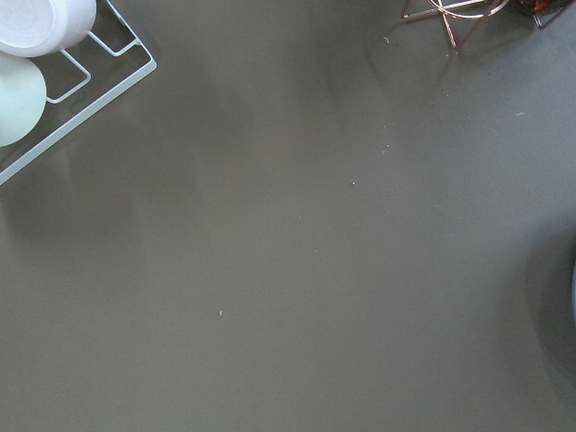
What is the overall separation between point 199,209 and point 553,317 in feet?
1.118

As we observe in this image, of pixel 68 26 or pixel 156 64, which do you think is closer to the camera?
pixel 68 26

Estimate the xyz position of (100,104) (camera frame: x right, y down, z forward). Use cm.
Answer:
(-17.8, -10.6, 40.9)

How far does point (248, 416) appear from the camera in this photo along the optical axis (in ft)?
1.255

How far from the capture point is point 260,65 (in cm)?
41.9

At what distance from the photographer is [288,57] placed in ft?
1.378

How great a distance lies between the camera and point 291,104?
1.361 ft

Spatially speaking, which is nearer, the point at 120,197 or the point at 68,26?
the point at 68,26

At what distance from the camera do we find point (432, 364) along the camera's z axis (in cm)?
38.9

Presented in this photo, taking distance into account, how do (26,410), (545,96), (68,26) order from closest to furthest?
(68,26), (26,410), (545,96)

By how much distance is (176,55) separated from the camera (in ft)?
1.376

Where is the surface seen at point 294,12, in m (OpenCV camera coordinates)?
(0.007, -0.201, 0.425)

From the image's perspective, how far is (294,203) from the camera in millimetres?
404

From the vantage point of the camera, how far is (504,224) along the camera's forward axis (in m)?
0.404

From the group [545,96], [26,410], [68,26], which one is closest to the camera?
[68,26]

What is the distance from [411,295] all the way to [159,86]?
1.016 feet

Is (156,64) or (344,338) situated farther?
(156,64)

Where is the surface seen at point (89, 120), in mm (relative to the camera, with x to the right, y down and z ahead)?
(-190, -91, 412)

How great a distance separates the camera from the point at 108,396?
1.258 feet

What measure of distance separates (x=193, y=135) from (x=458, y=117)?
25.5cm

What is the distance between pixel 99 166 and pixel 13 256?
0.115 m

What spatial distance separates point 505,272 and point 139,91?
0.385m

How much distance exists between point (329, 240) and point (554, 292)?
0.213 metres
